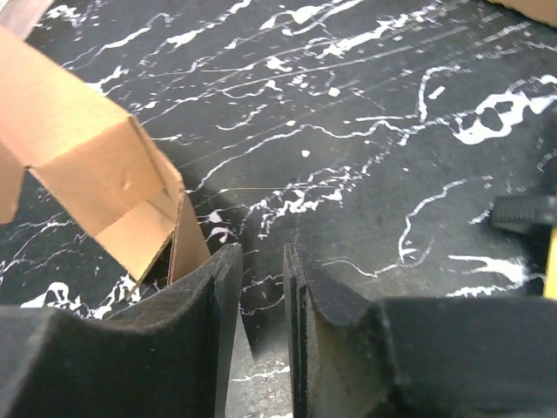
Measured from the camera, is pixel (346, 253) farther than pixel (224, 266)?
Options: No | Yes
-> Yes
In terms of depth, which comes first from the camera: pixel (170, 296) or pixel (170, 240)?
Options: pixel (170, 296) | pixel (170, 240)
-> pixel (170, 296)
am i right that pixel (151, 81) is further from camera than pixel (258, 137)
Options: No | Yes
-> Yes
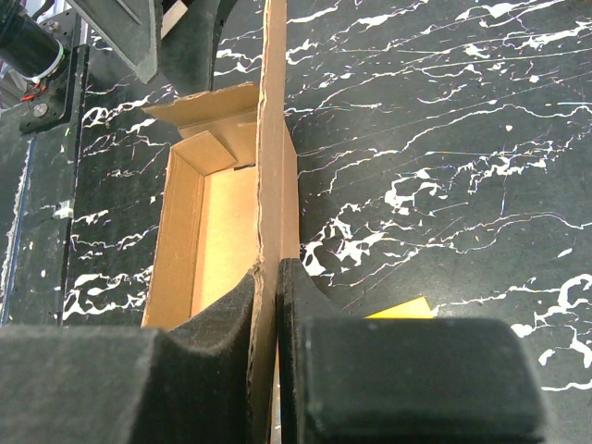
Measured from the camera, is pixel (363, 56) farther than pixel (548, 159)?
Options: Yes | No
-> Yes
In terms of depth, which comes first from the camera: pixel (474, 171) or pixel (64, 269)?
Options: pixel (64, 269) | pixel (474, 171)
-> pixel (474, 171)
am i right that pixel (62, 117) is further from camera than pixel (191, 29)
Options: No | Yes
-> Yes
